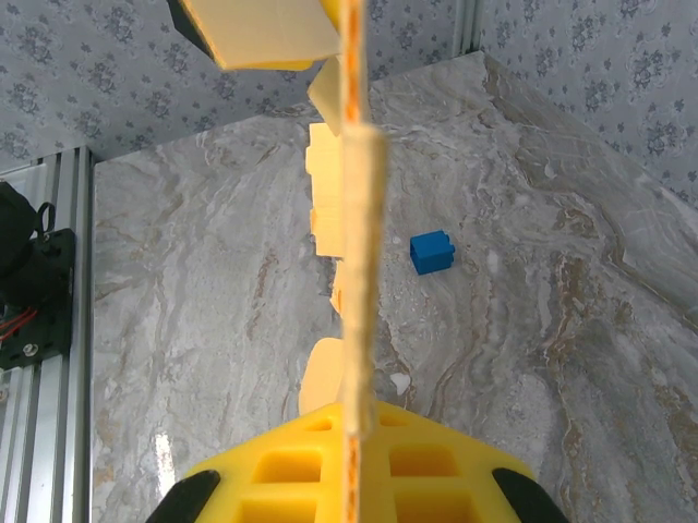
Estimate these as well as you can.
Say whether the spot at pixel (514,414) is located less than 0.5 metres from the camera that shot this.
yes
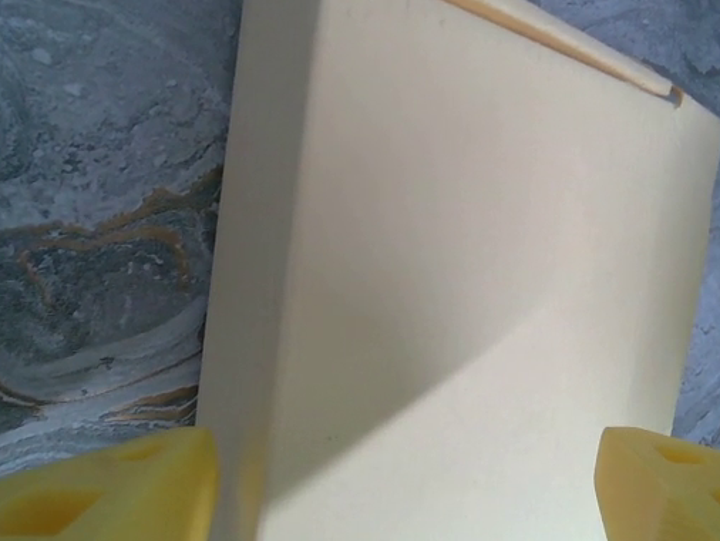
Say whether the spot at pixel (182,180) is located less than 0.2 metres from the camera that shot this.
yes
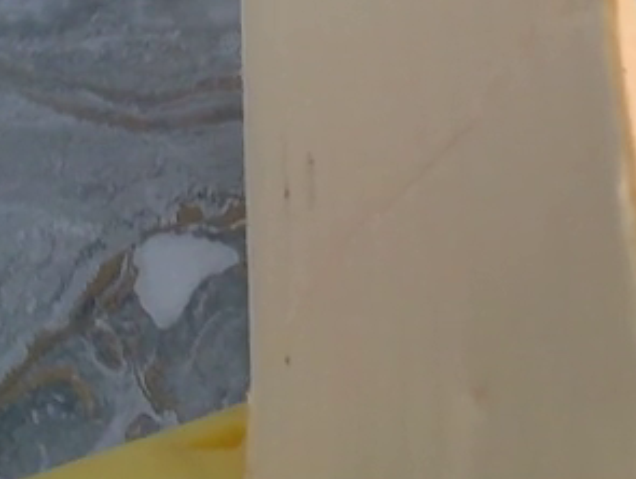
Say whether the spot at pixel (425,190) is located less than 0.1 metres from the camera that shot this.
yes
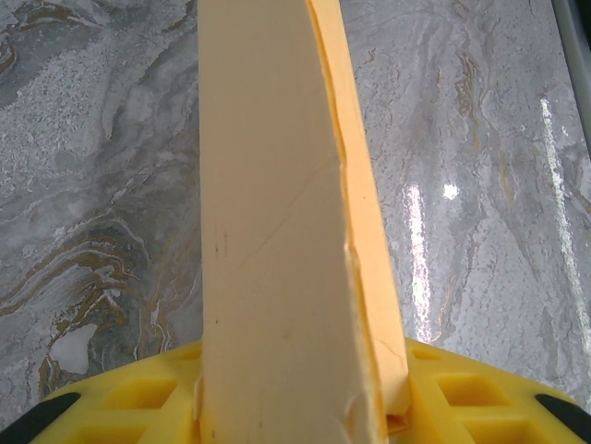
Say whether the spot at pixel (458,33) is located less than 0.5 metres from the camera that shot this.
yes
